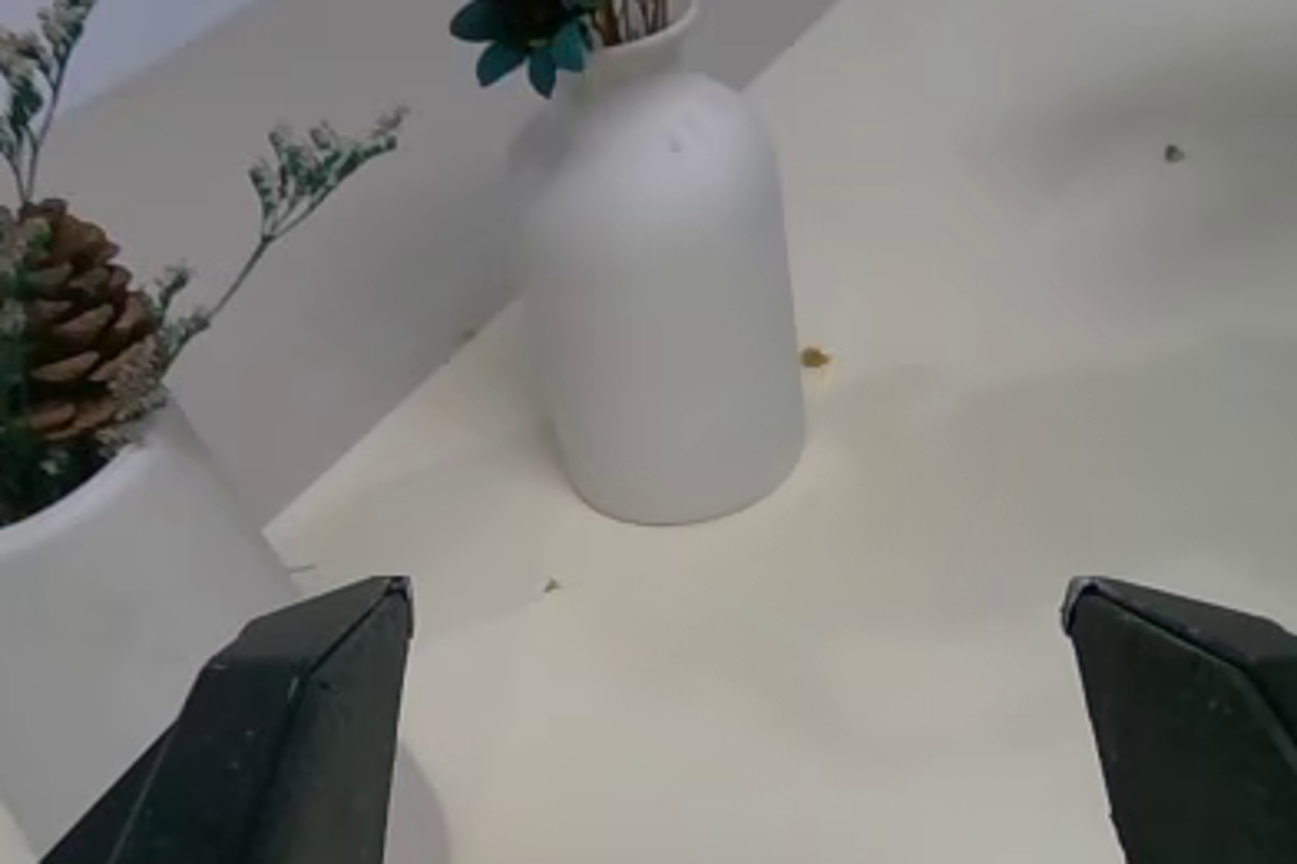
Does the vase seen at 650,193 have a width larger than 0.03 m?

yes

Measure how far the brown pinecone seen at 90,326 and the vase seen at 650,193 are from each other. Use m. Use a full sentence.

The vase seen at 650,193 lies at a distance from the brown pinecone seen at 90,326 of about 0.153 m.

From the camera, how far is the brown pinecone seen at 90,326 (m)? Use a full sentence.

From the lens, the brown pinecone seen at 90,326 is about 0.200 m away.

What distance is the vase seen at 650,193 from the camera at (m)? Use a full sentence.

Relative to the camera, the vase seen at 650,193 sits at a depth of 0.314 m.

